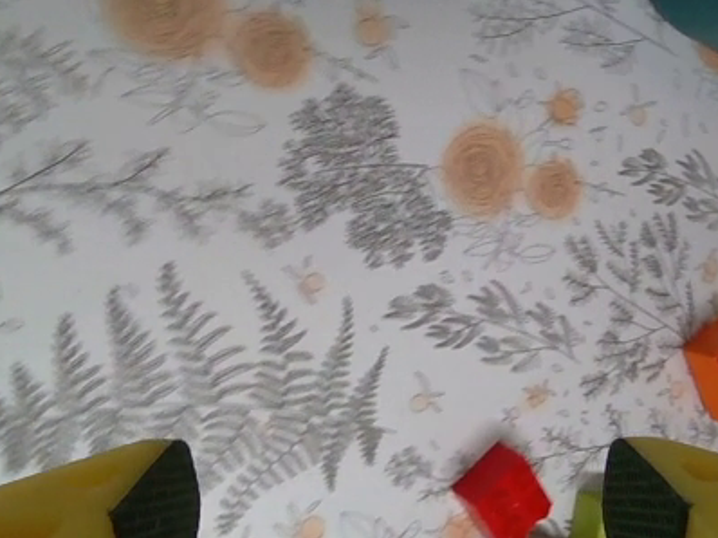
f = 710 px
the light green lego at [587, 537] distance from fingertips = 0.286 m
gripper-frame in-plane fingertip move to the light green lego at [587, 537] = right 0.094 m and down 0.214 m
